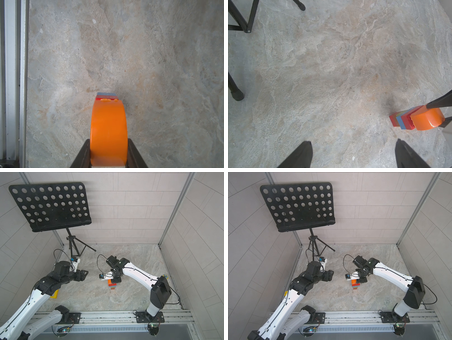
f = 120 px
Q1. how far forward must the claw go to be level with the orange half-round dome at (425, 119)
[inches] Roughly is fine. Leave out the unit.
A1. 5

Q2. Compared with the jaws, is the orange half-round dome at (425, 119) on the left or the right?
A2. right

